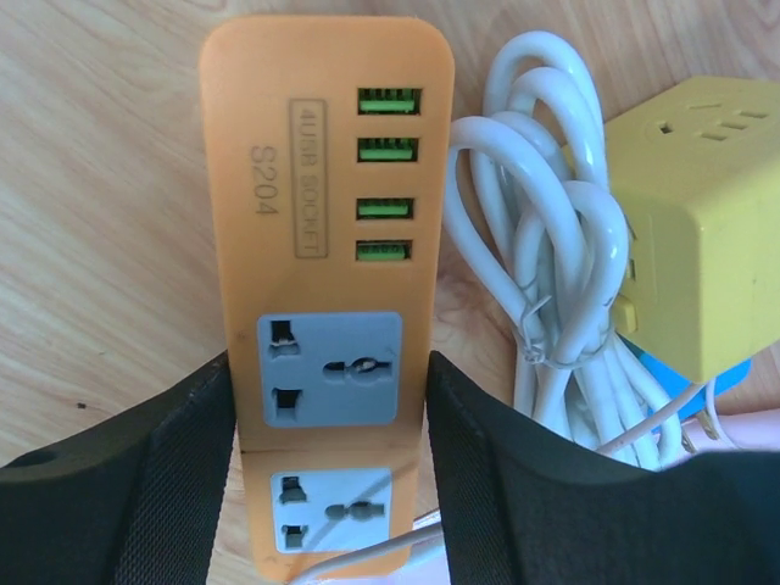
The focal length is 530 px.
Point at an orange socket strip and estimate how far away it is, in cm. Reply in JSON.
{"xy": [327, 85], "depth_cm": 9.7}
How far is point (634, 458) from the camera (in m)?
0.185
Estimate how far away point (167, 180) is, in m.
0.133
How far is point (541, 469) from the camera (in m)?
0.064
